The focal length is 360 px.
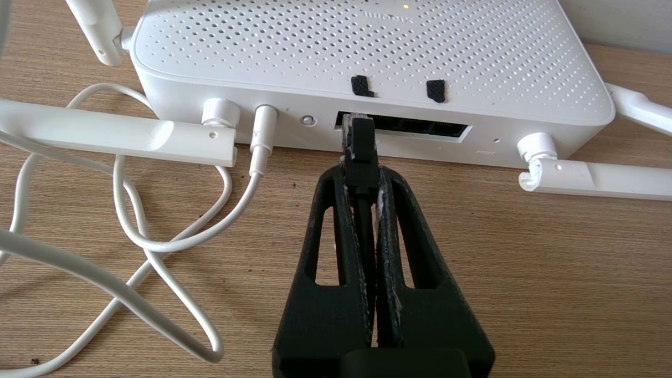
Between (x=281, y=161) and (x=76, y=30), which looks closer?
(x=281, y=161)

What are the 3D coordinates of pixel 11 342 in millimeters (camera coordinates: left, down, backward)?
(101, 48, -108)

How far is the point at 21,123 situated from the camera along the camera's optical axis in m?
0.118

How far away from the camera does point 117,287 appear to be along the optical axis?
72 millimetres

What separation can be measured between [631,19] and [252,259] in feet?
0.930

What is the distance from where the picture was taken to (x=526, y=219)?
15.7 centimetres

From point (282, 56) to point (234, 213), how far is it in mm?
64

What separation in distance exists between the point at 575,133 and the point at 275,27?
0.132 metres

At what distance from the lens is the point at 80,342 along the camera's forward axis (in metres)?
0.109

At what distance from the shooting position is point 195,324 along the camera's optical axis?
0.118m

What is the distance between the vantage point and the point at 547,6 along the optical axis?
0.599 feet

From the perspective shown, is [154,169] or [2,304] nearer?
[2,304]

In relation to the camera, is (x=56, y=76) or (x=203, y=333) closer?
(x=203, y=333)

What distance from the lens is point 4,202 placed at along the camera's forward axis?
128mm

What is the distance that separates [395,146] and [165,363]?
118 mm

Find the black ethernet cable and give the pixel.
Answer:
(358, 141)

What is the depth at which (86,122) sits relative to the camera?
0.124 m

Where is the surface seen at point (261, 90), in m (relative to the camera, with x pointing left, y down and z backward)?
(0.027, -0.036, -0.131)
